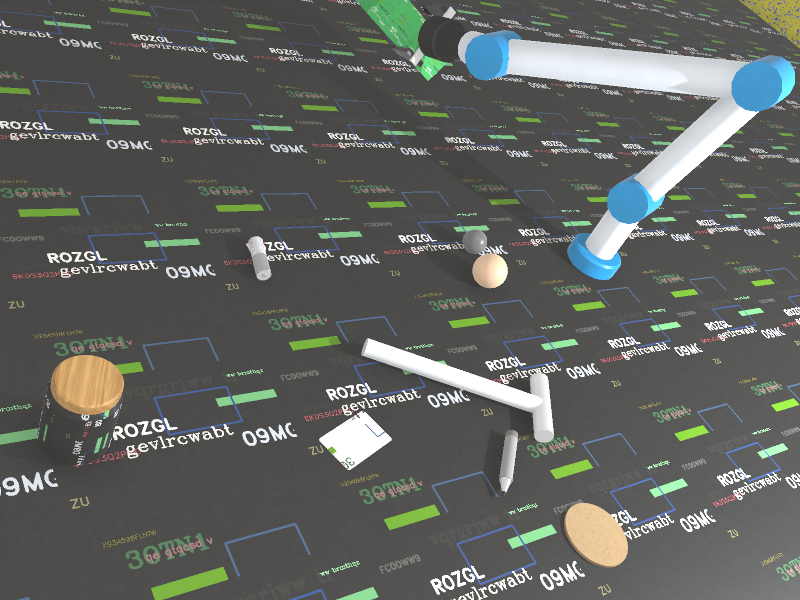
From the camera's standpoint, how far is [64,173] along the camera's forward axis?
3.915 ft

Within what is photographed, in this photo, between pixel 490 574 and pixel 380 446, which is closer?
pixel 490 574

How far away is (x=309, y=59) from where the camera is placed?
1.725m

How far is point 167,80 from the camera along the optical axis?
1465 mm

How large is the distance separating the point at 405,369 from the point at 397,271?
21.7 cm

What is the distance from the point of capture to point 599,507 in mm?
1130

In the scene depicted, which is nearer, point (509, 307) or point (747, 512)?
point (747, 512)

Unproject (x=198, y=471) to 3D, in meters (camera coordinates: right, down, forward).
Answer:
(-0.221, 0.188, 0.933)

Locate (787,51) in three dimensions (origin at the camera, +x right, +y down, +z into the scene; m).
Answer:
(1.522, -0.976, 3.344)

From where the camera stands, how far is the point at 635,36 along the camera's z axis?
8.865 feet

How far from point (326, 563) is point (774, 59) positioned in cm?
98.5

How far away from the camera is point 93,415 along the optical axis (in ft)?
2.731

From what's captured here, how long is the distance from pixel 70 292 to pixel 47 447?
0.803 feet

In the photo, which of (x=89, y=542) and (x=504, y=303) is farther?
(x=504, y=303)

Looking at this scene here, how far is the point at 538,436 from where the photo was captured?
3.852 ft

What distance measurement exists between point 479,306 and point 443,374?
213 millimetres

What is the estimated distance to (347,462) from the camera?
3.353ft

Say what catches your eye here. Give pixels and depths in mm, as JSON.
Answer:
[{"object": "box", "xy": [401, 28], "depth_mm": 1608}, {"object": "hammer", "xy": [474, 384], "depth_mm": 1181}]
